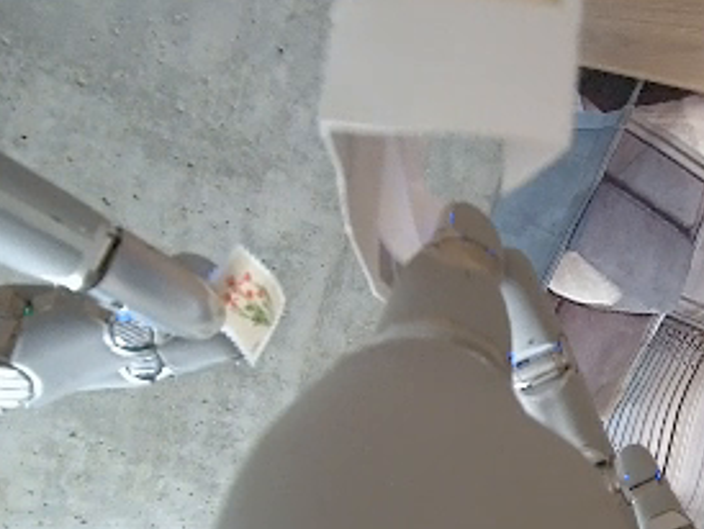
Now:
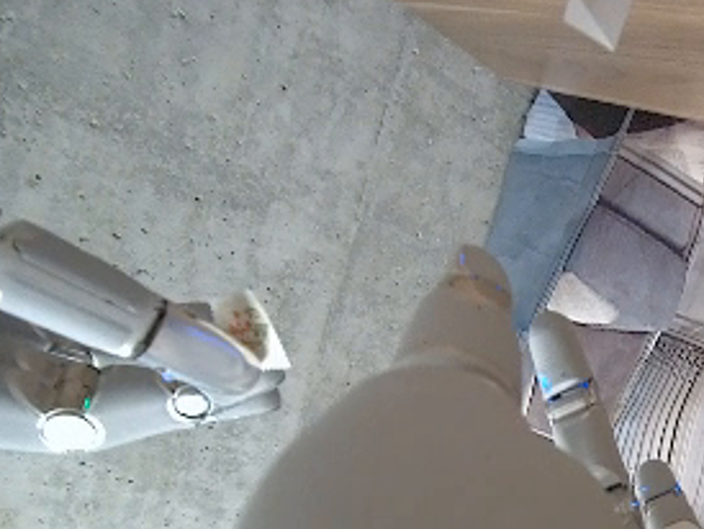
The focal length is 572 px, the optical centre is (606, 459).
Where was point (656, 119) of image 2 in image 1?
[665, 91]
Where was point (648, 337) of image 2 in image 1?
[652, 320]
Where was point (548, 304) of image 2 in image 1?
[550, 283]
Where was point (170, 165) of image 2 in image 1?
[162, 128]
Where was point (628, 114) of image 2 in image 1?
[636, 86]
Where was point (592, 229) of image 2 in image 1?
[597, 206]
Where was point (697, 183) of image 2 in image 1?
out of view
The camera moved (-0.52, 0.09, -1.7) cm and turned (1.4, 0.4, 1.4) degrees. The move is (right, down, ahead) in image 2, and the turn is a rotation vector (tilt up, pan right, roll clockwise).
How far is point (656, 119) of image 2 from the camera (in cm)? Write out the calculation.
In image 1: (665, 91)
Lens distortion: small, but non-square pixels can throw off triangulation
Depth by eye ≈ 68.8 cm
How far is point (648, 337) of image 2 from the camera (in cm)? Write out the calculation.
In image 1: (652, 320)
Lens distortion: small, but non-square pixels can throw off triangulation
Depth by eye ≈ 69.8 cm
